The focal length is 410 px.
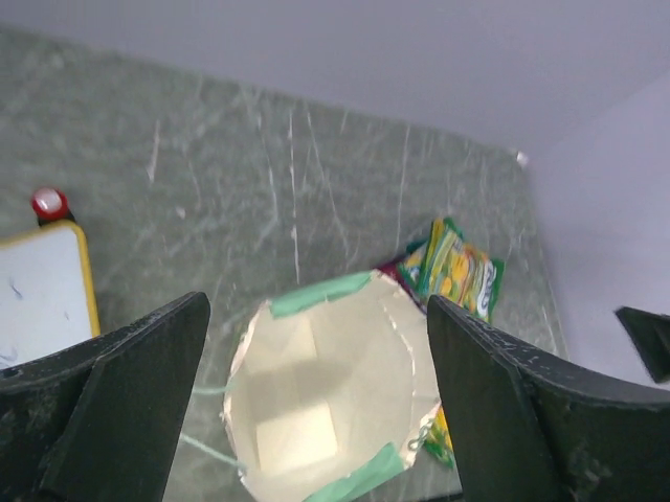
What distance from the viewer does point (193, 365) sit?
0.14m

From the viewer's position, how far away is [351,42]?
0.68 metres

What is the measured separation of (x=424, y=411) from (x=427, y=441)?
1.034ft

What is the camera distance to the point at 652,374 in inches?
14.75

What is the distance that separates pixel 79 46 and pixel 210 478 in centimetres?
66.1

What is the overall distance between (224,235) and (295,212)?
130 mm

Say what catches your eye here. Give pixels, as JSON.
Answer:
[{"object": "bag", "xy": [316, 313]}]

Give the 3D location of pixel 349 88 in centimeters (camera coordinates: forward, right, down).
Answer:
(77.9, 2.9, -31.6)

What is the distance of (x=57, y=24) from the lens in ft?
1.98

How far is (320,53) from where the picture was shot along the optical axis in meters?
0.69

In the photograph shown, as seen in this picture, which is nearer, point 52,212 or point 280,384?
point 52,212

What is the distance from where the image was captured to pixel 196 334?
0.15m

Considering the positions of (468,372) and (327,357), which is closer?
(468,372)

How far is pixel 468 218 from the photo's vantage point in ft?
2.86

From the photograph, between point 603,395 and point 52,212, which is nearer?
point 603,395

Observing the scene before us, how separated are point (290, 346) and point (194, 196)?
0.27 meters

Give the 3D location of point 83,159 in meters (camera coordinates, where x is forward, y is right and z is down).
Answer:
(0.575, -0.355, -0.134)

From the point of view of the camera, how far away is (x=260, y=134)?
71.6 centimetres
